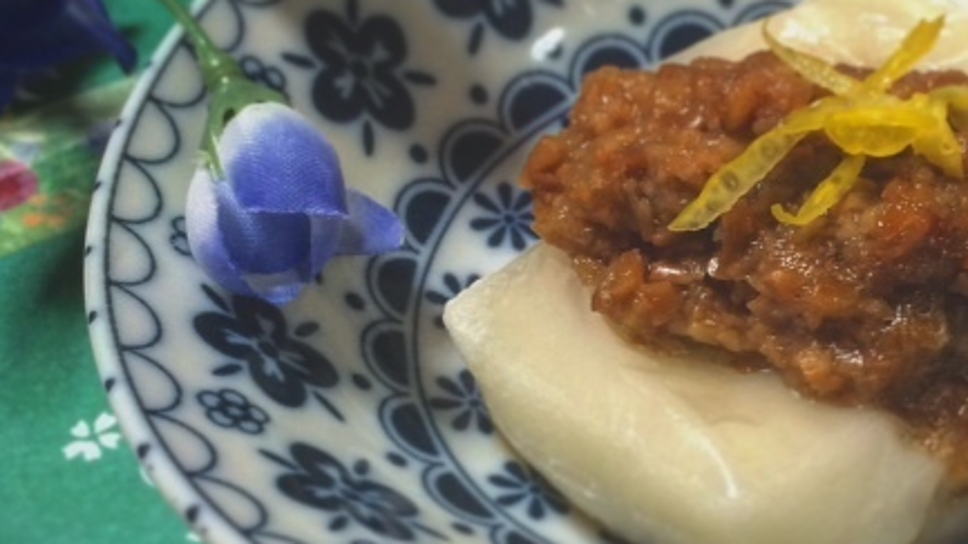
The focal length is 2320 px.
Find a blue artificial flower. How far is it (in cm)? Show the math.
Pixel: (278, 207)
Edge pixels: (195, 173), (392, 249)
Size in the image = √((392 − 195)² + (249 − 173)²) = 211 px
Actual size ≈ 2.2 cm
Depth = focal length × actual size ÷ size in the image = 2320 × 2.2 ÷ 211 = 24.2 cm
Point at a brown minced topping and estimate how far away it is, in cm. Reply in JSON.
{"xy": [828, 280], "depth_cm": 22.8}
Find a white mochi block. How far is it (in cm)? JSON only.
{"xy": [785, 444], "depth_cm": 22.7}
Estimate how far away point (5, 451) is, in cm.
25.1
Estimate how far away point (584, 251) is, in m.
0.244
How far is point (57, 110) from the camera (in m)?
0.289
